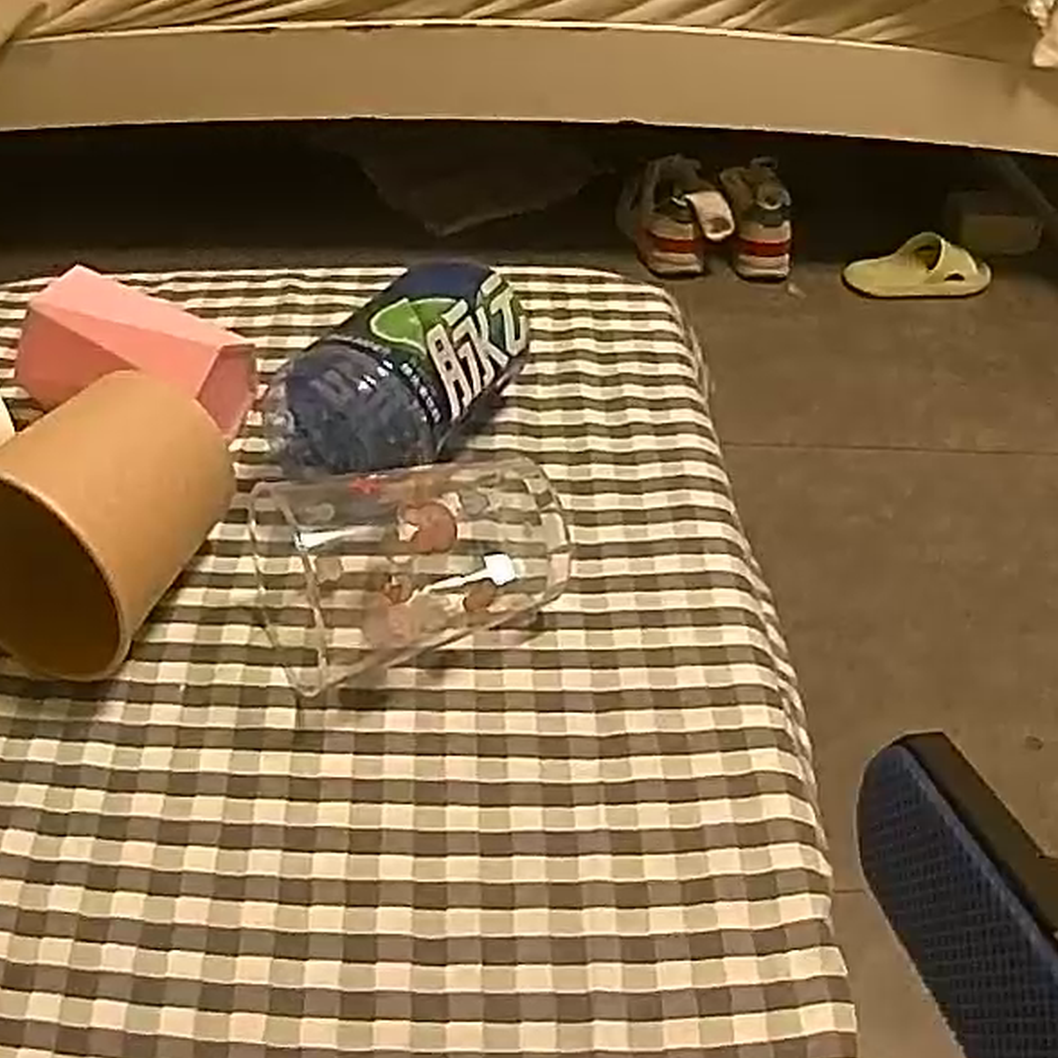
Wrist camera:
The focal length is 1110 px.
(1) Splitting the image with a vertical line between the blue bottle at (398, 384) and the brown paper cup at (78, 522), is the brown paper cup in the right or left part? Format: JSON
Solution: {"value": "left"}
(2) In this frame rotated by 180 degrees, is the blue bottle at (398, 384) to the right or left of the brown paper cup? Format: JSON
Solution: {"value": "left"}
